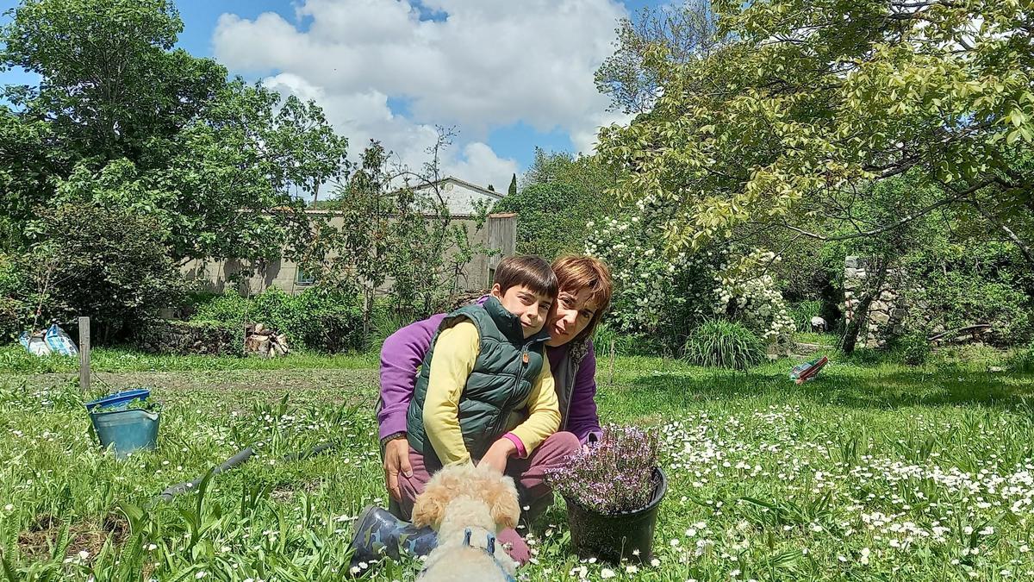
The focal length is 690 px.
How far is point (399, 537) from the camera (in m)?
2.451
